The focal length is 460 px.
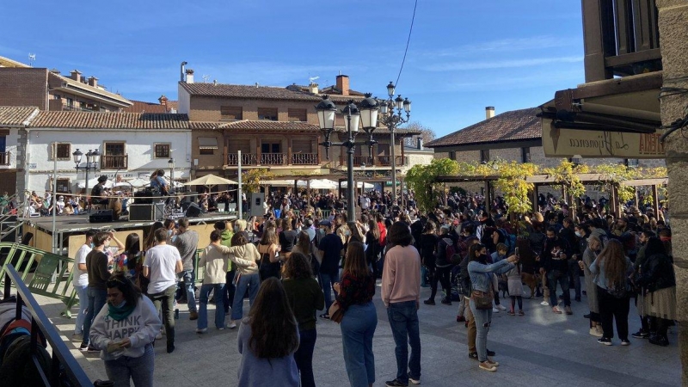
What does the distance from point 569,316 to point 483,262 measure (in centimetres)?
303

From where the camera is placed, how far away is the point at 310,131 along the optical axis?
115 ft

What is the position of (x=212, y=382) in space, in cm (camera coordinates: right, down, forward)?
(-144, 208, 502)

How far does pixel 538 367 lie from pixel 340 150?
32537 mm

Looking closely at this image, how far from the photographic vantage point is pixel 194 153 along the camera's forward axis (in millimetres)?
31969

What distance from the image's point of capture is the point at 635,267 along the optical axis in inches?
239

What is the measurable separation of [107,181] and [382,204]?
46.8 ft

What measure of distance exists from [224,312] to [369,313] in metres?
3.56

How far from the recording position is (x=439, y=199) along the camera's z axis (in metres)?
15.6

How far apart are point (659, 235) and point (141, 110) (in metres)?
52.1

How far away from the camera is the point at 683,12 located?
2.76 meters

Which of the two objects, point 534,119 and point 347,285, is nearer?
point 347,285

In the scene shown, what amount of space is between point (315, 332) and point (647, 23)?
13.6 ft

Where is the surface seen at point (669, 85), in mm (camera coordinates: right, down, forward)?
(1999, -663, 2805)

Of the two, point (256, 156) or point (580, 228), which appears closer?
point (580, 228)

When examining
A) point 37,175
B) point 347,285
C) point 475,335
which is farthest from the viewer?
point 37,175

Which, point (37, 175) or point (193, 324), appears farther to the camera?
point (37, 175)

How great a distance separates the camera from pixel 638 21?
4215mm

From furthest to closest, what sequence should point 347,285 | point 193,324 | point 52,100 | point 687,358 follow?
point 52,100 > point 193,324 > point 347,285 > point 687,358

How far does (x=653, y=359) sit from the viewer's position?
17.8 feet

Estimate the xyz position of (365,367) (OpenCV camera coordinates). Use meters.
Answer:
(0.21, 1.66, 4.36)

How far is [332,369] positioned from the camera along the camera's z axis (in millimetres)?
5324

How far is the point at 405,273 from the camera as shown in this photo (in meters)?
4.73
